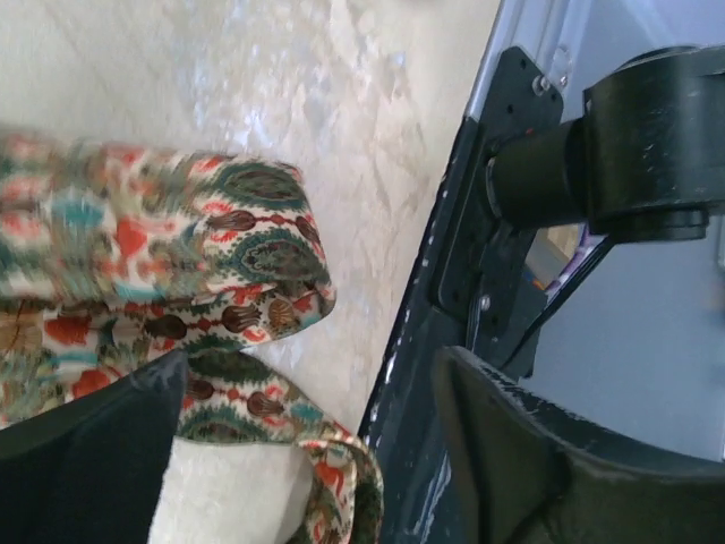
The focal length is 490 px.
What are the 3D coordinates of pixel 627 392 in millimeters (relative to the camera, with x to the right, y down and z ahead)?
(237, 108, 442)

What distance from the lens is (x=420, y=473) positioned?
0.289 meters

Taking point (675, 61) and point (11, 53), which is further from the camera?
point (675, 61)

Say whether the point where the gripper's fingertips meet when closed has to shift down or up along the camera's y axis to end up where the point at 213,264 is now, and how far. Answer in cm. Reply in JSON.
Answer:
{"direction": "up", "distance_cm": 2.9}

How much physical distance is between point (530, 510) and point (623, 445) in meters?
0.022

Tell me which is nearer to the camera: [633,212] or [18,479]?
[18,479]

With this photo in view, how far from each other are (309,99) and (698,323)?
509mm

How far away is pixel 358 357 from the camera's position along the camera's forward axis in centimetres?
27.1

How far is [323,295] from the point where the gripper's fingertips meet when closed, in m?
0.063

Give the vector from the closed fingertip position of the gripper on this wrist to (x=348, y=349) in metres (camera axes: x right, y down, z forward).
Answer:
(0.005, 0.016, 0.119)

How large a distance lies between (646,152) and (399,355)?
0.161 metres

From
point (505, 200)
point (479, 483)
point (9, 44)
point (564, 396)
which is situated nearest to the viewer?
point (479, 483)

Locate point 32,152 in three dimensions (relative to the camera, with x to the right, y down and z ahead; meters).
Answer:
(-0.119, -0.043, 0.170)

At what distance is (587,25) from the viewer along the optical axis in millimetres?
431

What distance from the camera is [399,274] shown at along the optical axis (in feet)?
0.957

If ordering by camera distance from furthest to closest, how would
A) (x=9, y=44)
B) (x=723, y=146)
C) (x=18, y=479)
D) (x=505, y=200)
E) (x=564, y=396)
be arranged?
(x=564, y=396) → (x=505, y=200) → (x=723, y=146) → (x=9, y=44) → (x=18, y=479)

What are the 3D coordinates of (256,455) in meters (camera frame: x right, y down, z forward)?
(-0.051, 0.088, 0.231)

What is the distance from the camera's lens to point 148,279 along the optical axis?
17.1 centimetres

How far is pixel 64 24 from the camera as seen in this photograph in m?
0.188

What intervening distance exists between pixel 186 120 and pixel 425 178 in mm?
150

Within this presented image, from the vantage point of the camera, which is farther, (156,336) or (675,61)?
(675,61)

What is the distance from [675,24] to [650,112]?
0.386 meters

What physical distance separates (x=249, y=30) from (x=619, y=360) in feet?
1.307

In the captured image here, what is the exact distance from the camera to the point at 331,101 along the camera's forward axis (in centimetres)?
26.6

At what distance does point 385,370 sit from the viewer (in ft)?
0.926

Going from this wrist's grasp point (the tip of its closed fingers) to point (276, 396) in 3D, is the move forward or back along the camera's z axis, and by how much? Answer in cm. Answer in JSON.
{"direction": "forward", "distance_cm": 7.0}

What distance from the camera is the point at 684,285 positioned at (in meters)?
0.523
